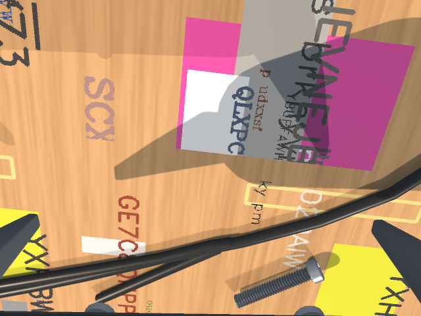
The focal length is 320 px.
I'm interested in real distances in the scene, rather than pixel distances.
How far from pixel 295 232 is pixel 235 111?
5.4 cm

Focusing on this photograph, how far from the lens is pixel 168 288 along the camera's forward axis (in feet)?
0.477

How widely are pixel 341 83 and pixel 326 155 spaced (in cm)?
2.7

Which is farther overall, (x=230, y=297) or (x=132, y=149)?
(x=230, y=297)

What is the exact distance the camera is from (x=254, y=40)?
0.339 feet

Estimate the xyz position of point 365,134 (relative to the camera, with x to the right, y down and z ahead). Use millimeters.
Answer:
(56, -8, 115)

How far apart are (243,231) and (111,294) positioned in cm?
6.5

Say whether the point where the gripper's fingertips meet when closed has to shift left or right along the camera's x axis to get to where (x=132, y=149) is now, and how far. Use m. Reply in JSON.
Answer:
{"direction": "left", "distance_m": 0.028}

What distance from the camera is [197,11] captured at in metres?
0.100

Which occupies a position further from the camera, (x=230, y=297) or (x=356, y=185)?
(x=230, y=297)

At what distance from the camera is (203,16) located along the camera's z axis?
0.101m

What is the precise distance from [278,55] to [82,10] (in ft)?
0.210

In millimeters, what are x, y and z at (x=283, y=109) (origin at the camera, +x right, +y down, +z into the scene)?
(25, -17, 112)

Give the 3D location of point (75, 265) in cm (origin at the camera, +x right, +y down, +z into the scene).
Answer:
(-5.9, 4.7, 14.1)

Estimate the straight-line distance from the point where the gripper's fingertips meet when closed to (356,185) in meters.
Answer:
0.061

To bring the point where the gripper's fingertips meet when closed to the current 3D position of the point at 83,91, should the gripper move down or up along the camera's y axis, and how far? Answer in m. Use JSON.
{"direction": "up", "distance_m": 0.044}

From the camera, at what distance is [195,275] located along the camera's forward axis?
5.60 inches

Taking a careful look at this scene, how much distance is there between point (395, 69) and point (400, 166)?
37mm

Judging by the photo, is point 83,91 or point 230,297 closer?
point 83,91

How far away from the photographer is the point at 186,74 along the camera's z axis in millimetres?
108

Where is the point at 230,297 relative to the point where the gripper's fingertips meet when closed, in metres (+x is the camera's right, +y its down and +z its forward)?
(0.011, 0.042, 0.041)

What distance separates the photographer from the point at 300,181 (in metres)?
0.123

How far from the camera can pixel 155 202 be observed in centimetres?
12.8

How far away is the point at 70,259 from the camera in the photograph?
0.140 metres

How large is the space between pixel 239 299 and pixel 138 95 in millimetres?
95
